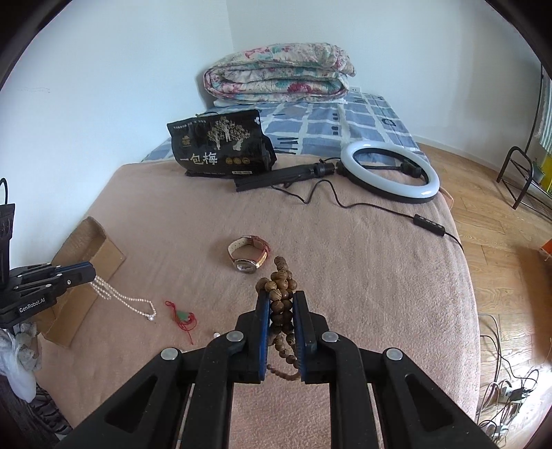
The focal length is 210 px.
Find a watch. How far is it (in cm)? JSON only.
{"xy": [246, 265], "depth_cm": 29.5}
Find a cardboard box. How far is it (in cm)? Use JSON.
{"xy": [100, 255], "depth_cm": 27.8}
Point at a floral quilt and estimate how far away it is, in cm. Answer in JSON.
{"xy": [278, 72], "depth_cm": 77.7}
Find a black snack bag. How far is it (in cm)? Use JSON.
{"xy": [219, 145], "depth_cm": 40.5}
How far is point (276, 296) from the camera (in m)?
0.11
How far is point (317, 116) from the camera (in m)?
0.73
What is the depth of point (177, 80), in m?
0.71
